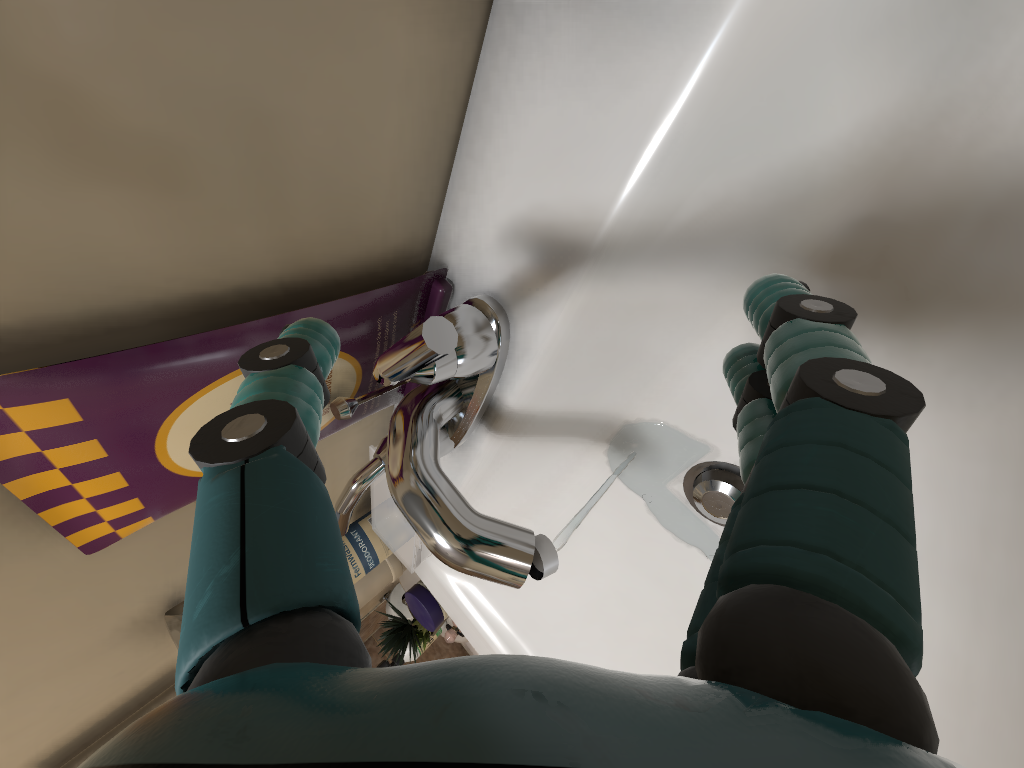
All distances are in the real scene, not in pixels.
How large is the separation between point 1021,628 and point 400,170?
383 millimetres

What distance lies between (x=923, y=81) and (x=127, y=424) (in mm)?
327

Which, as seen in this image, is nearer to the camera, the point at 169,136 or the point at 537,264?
the point at 169,136

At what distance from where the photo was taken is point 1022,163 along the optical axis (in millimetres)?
130

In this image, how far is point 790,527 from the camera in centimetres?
4.6

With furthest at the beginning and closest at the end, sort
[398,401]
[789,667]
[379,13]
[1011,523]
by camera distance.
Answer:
[398,401]
[1011,523]
[379,13]
[789,667]

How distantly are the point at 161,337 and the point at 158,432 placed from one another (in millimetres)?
43

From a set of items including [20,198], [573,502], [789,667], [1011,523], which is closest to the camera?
[789,667]

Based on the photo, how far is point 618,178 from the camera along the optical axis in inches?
6.65

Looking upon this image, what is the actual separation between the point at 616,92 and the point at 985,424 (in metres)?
0.22

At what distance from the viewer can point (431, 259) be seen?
26.6 centimetres

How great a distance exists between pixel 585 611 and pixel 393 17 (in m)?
0.48

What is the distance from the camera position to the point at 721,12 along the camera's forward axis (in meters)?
0.13

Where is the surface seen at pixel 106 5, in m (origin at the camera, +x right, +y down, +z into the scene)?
(-0.107, -0.100, 0.103)

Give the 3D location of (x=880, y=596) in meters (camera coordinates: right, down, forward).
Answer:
(0.037, 0.021, 0.039)

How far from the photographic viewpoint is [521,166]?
0.644ft

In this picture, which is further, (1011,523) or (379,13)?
(1011,523)

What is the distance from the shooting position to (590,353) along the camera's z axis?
24.3 centimetres

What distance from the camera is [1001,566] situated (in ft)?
0.62

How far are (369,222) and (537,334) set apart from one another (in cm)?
11.1

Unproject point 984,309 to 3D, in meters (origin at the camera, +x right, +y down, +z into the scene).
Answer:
(0.192, -0.030, 0.158)

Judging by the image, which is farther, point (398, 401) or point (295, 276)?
point (398, 401)

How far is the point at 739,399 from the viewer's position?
116 millimetres
